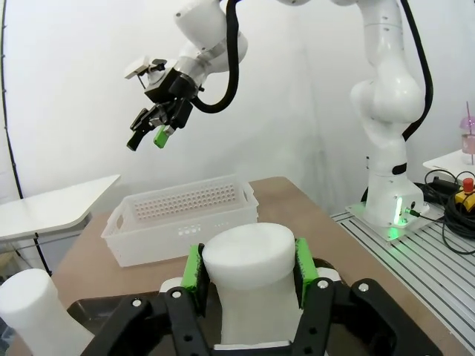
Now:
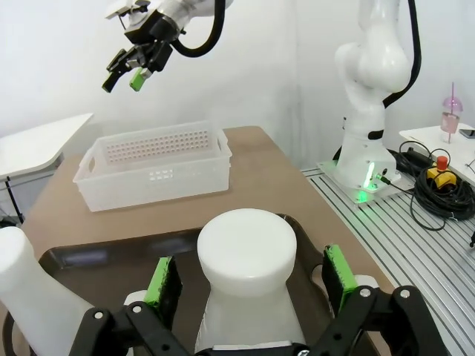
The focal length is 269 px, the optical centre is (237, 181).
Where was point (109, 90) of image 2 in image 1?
[134, 149]
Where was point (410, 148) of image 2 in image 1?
[435, 177]
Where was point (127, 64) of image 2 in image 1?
[150, 123]
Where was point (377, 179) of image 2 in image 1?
[406, 213]
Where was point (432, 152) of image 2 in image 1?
[457, 176]
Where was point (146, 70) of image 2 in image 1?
[169, 127]
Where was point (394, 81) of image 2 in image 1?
[409, 111]
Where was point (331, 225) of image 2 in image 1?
[364, 263]
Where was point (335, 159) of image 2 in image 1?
[363, 201]
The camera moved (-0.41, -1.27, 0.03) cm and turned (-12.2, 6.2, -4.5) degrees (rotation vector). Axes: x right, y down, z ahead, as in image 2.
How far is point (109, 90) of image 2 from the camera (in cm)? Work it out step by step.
Match in image 1: (134, 149)
Lens distortion: too large to triangulate
Estimated depth ≈ 46.2 cm
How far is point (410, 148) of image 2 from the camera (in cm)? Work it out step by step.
Match in image 1: (435, 177)
Lens distortion: too large to triangulate
Estimated depth ≈ 84.1 cm
